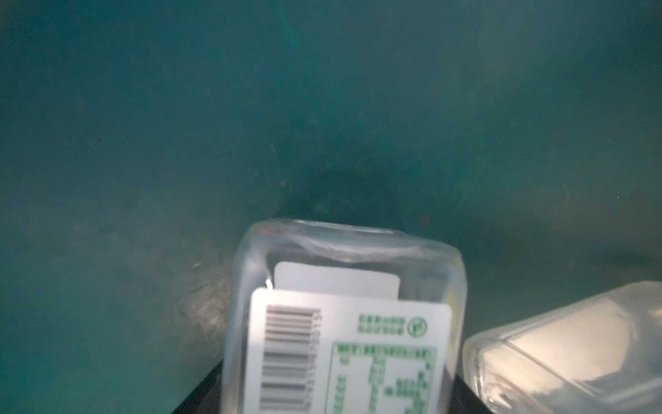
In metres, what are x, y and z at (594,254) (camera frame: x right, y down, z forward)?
(0.123, 0.015, 0.106)

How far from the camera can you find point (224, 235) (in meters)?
0.096

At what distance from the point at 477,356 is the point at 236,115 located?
0.145 meters

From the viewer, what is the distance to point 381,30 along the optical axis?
9.2cm

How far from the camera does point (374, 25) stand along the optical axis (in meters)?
0.091

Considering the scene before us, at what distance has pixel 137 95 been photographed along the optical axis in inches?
3.49

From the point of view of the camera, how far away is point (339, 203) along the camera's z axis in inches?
3.83

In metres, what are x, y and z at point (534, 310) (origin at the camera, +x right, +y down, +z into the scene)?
(0.096, 0.039, 0.107)

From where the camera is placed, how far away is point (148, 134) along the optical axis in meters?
0.090

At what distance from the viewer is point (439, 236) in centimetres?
10.1

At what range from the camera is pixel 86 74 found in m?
0.087

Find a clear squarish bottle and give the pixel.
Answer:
(344, 286)

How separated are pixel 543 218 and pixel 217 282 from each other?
14.5 centimetres

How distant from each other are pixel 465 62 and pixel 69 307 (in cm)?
18.8
